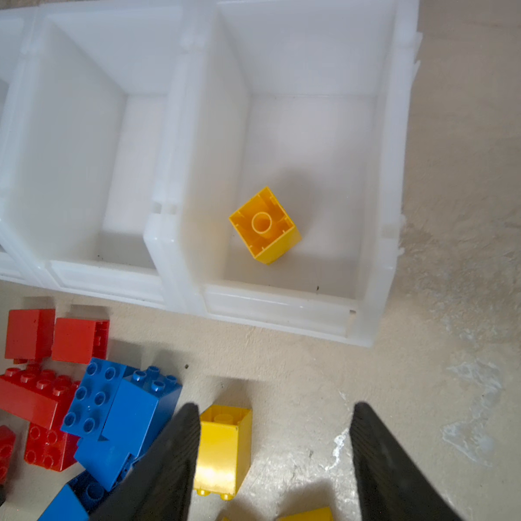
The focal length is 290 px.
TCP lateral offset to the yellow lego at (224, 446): 3.1 cm to the left
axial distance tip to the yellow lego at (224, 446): 5.4 cm
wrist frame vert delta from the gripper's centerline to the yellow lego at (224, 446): 9.6 cm down
